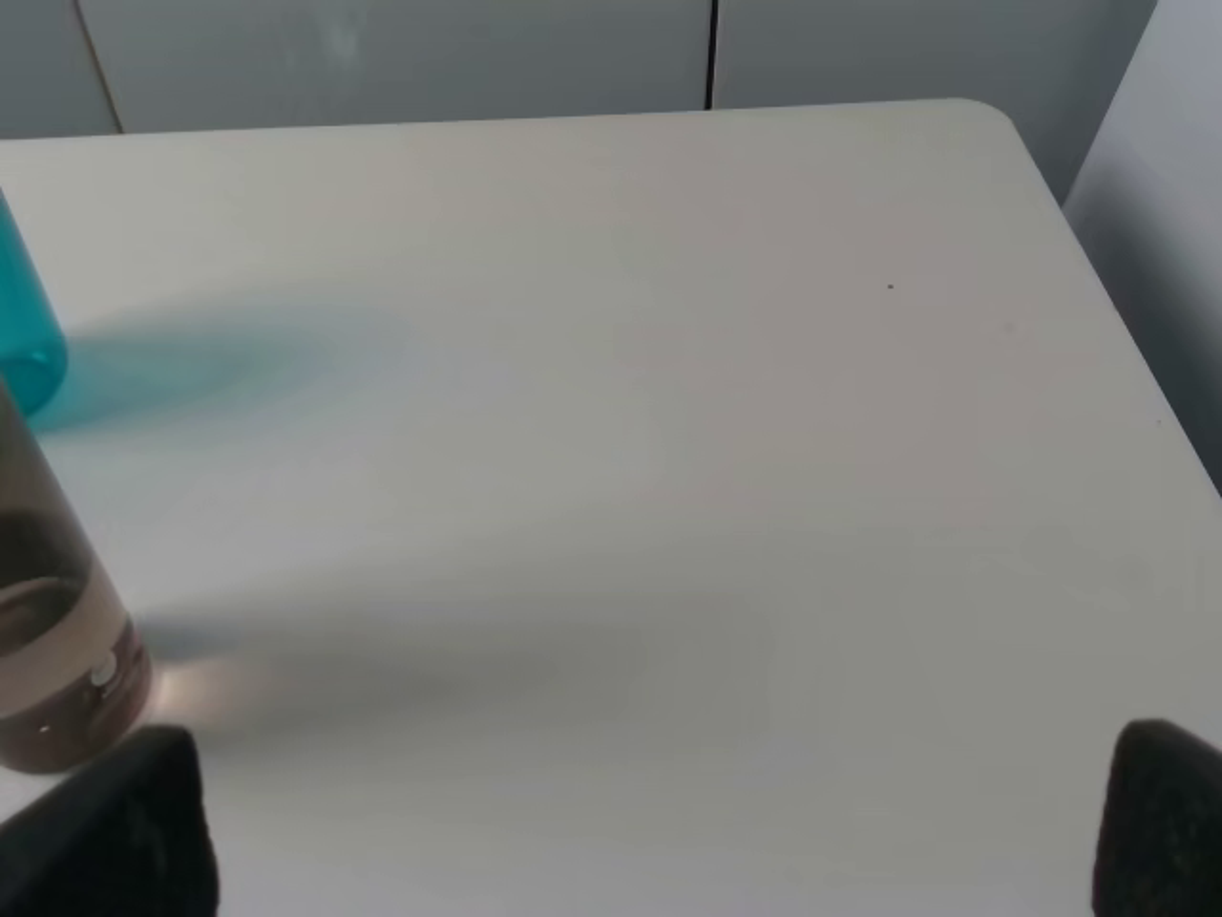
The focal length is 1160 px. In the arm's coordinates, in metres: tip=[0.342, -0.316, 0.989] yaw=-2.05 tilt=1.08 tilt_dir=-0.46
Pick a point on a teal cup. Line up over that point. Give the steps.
Teal cup: at (25, 325)
Spot straight below the gripper: below the picture
Offset right in the picture ≈ -0.240 m
Offset up in the picture ≈ 0.301 m
Picture right, in the arm's axes = (cos(yaw), sin(yaw)) = (cos(-2.05), sin(-2.05)) = (-0.461, -0.887)
Picture up, in the arm's axes = (-sin(yaw), cos(yaw)) = (0.887, -0.461)
Move = offset right × picture right + offset up × picture up = -0.240 × (-0.461, -0.887) + 0.301 × (0.887, -0.461) = (0.378, 0.074) m
Goal = tip + move = (0.342, -0.316) + (0.378, 0.074) = (0.720, -0.242) m
Length of the move = √(0.378² + 0.074²) = 0.385 m
Already lined up (within 0.02 m)? 0.385 ≥ 0.02, so no
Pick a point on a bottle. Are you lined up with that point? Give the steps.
Bottle: at (48, 610)
Spot straight below the gripper: below the picture
Offset right in the picture ≈ -0.163 m
Offset up in the picture ≈ 0.131 m
Picture right, in the arm's axes = (cos(yaw), sin(yaw)) = (cos(-2.05), sin(-2.05)) = (-0.461, -0.887)
Picture up, in the arm's axes = (-sin(yaw), cos(yaw)) = (0.887, -0.461)
Move = offset right × picture right + offset up × picture up = -0.163 × (-0.461, -0.887) + 0.131 × (0.887, -0.461) = (0.191, 0.084) m
Goal = tip + move = (0.342, -0.316) + (0.191, 0.084) = (0.533, -0.232) m
Length of the move = √(0.191² + 0.084²) = 0.209 m
Lined up (within 0.02 m)? 0.209 ≥ 0.02, so no
